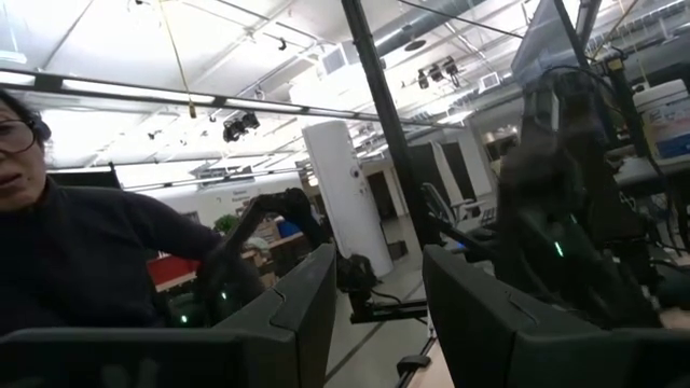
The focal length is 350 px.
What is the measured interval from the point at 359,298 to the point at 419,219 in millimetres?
287

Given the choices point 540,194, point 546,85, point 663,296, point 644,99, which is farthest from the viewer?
point 644,99

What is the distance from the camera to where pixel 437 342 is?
68.6 centimetres

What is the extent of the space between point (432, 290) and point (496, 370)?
33 millimetres

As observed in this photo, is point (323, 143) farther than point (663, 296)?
Yes

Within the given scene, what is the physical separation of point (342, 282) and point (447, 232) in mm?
311

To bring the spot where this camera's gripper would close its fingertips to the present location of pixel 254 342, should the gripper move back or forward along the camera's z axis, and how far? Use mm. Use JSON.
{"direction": "back", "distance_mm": 68}

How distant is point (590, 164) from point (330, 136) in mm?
3868

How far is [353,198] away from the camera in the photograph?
4.349 m

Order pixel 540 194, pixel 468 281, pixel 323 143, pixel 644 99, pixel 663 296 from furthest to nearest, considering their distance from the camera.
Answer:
pixel 323 143 > pixel 644 99 > pixel 663 296 > pixel 540 194 > pixel 468 281

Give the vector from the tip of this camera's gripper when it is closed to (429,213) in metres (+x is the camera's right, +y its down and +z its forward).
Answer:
(0.178, 0.023, 0.679)

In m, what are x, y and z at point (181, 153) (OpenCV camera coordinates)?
(-2.257, -0.579, 4.812)

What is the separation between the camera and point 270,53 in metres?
3.739

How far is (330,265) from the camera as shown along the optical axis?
90 millimetres

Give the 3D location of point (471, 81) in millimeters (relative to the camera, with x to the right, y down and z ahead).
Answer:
(1727, -1567, 4794)

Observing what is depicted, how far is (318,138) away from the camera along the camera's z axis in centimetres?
432.0

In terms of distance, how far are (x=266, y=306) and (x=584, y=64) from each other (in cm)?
110.3

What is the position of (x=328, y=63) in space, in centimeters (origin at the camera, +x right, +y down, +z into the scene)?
(-19.8, -150.6, 398.0)

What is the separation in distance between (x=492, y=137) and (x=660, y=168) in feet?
13.316

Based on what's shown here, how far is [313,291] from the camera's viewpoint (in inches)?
2.94

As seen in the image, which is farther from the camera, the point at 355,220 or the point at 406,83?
the point at 406,83

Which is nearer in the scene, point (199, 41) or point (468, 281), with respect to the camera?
point (468, 281)

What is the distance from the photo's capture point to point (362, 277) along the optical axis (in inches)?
36.61

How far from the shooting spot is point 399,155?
79.5 centimetres

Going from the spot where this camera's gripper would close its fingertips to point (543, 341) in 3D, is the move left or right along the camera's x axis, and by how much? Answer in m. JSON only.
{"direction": "right", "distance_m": 0.019}

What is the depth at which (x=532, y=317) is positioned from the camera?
0.063m

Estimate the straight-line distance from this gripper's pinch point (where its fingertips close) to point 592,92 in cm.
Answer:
60.2
